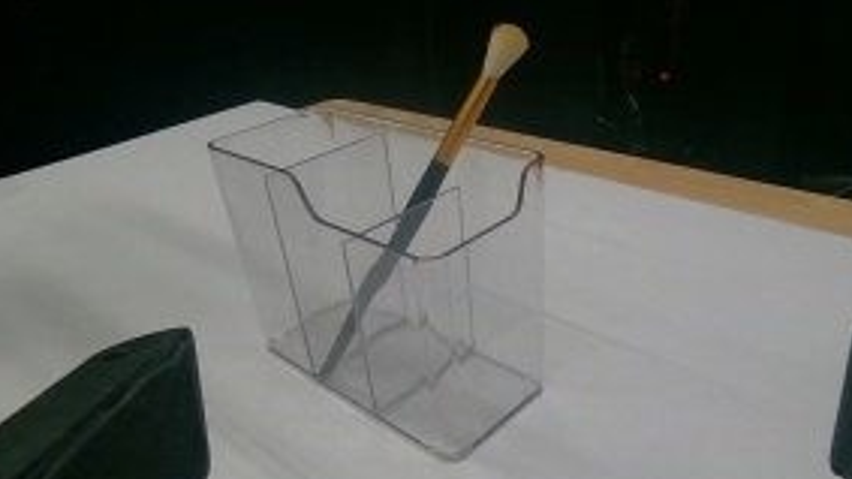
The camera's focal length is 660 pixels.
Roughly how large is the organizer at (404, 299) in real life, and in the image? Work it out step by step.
Physical size: about 12.4 cm
Edges: (376, 122), (376, 417)
Size in the image = 417 - 122 = 295 px
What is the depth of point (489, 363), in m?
0.24
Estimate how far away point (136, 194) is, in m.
0.50
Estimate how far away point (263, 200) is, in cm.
24.8
